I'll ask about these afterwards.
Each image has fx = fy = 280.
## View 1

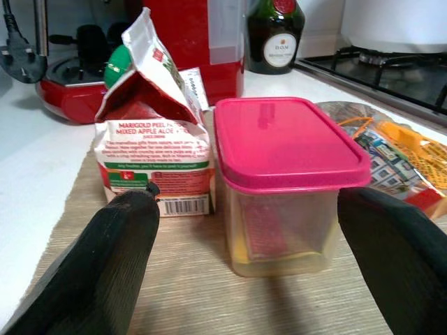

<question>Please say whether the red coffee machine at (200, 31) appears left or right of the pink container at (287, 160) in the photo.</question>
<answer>left</answer>
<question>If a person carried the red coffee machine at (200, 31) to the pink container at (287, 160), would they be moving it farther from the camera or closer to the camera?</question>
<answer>closer</answer>
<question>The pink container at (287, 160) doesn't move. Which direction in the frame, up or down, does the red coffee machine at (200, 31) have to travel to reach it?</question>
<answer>down</answer>
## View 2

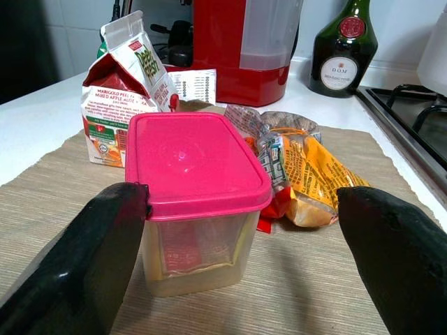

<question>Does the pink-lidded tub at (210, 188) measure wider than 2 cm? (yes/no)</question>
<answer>Yes.</answer>
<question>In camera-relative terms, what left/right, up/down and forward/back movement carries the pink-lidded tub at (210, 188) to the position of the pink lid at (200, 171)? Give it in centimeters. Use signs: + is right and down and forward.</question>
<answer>-1, -1, 1</answer>
